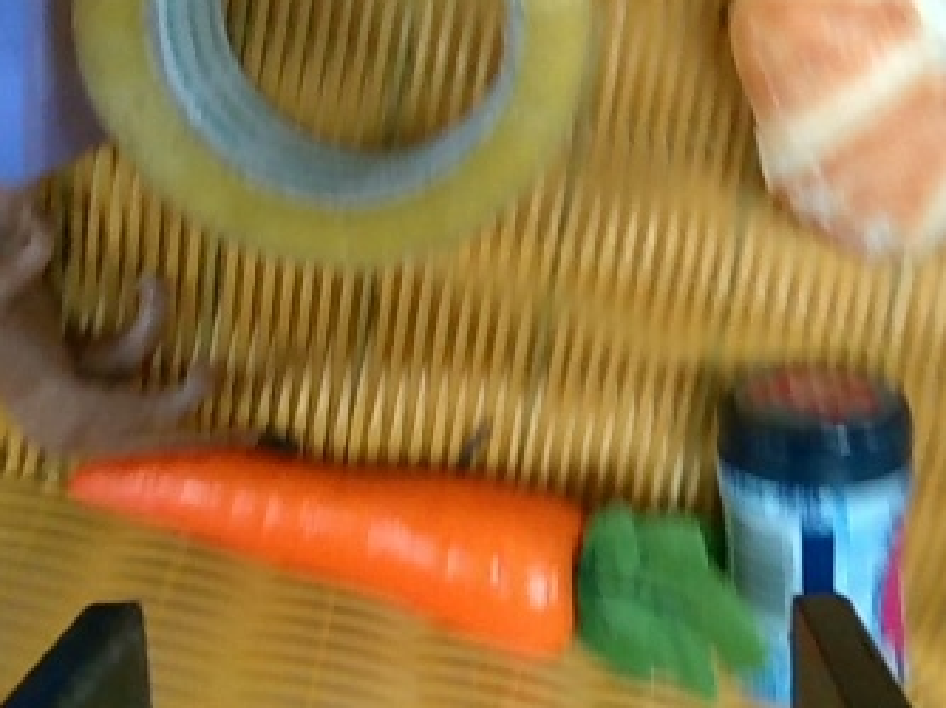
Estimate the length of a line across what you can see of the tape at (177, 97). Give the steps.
Actual span: about 11.1 cm
Edges: (75, 7), (590, 7)
Span in the image = 590 - 75 = 515 px
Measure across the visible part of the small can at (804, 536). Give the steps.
Actual span: about 4.2 cm
Edges: (729, 536), (902, 536)
Span in the image = 902 - 729 = 173 px
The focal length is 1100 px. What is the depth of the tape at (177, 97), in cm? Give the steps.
Depth = focal length * actual span / span in the image = 1100 * 11.1 / 515 = 23.7 cm
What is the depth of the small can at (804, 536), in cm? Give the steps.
Depth = focal length * actual span / span in the image = 1100 * 4.2 / 173 = 26.7 cm
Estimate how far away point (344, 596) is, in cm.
30.2
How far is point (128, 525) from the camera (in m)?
0.306
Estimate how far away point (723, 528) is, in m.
0.279
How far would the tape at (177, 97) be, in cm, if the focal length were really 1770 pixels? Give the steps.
Depth = focal length * actual span / span in the image = 1770 * 11.1 / 515 = 38.1 cm
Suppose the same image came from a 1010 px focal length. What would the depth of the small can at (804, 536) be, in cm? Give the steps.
Depth = focal length * actual span / span in the image = 1010 * 4.2 / 173 = 24.5 cm
